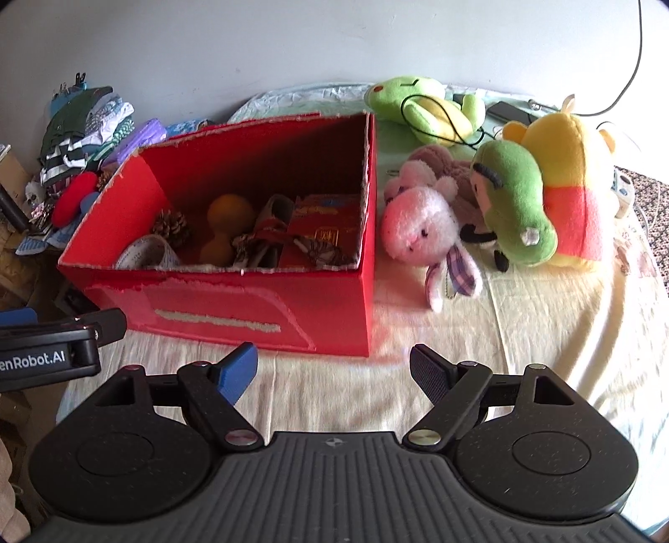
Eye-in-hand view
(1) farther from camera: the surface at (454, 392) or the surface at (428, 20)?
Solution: surface at (428, 20)
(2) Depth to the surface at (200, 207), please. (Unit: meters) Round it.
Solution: 0.42
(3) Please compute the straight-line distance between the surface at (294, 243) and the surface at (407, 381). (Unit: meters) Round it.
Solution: 0.16
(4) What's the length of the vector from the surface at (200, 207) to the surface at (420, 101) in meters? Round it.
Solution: 0.36
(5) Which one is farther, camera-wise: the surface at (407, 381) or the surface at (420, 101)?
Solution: surface at (420, 101)
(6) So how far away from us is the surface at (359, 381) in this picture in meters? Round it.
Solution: 0.26
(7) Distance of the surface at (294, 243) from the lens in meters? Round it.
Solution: 0.29
